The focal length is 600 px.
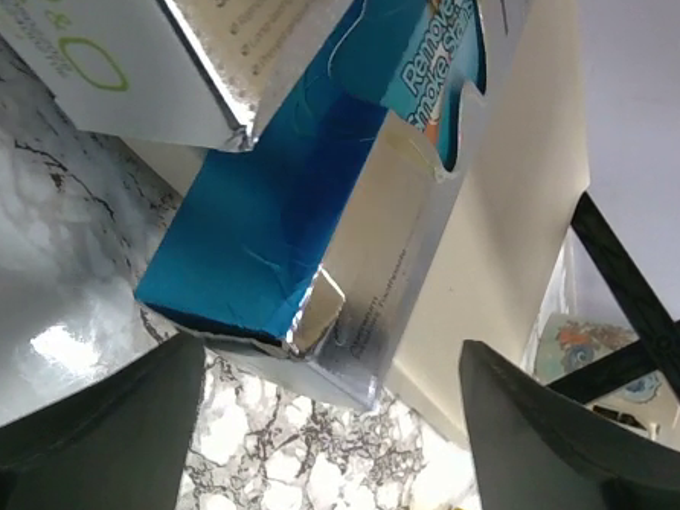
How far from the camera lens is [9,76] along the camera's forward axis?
0.415 ft

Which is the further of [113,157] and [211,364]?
[211,364]

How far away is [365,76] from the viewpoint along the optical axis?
0.13 metres

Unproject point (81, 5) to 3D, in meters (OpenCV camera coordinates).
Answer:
(-0.033, -0.032, 0.077)

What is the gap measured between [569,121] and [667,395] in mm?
298

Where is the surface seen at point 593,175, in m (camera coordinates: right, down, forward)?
(0.241, -0.075, 0.559)

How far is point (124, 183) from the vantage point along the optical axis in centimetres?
15.5

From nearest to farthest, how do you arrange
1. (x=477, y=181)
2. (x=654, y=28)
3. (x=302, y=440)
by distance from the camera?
(x=302, y=440), (x=477, y=181), (x=654, y=28)

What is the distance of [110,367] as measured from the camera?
164 mm

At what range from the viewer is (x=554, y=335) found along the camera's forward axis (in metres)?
0.61

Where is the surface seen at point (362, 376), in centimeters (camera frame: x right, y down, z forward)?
(0.5, 2.8, 13.4)

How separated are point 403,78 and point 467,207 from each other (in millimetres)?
164

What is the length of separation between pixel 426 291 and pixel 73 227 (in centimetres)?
16.1

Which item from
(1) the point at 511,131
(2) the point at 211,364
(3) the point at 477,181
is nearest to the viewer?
(2) the point at 211,364

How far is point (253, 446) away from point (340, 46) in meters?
0.16

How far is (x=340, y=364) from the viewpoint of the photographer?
0.12 m

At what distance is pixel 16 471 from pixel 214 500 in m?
0.15

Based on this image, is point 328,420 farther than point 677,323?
No

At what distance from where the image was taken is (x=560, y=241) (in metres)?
0.47

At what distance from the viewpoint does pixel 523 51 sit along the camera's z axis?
0.30m

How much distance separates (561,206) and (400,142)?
35.0 cm

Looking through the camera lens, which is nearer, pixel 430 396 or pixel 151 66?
pixel 151 66

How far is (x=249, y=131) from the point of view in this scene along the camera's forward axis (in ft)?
0.29
